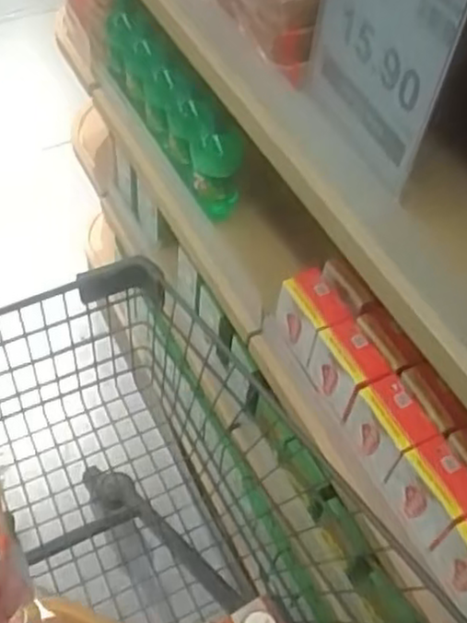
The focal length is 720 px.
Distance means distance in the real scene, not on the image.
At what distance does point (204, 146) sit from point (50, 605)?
59.7 centimetres

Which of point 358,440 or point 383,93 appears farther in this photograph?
point 358,440

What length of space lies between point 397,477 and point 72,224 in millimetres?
1242

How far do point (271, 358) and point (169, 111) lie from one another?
1.139 feet

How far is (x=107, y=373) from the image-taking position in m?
0.94

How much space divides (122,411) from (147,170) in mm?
337

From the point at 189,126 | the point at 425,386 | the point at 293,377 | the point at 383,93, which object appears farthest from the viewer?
the point at 189,126

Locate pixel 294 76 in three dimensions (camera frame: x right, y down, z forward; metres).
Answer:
(0.051, -0.198, 0.601)

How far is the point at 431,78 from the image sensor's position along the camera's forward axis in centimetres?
47.2

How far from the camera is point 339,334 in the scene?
0.69 m

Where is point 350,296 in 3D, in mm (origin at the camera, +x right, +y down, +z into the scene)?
(119, -16, 749)

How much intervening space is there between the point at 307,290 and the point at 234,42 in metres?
0.25

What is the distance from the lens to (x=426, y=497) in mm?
632

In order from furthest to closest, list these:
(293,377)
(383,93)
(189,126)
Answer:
(189,126) > (293,377) > (383,93)

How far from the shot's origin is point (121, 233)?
4.201 feet

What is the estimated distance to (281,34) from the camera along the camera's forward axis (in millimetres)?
570

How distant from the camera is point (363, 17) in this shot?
0.52m

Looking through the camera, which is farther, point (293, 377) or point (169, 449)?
point (169, 449)

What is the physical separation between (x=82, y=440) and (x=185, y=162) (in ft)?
1.24

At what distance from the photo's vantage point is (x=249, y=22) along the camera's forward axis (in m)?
0.61

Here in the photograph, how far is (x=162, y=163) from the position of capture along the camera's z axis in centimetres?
96.2

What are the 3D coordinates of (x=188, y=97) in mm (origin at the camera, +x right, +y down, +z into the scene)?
(-54, -255, 844)
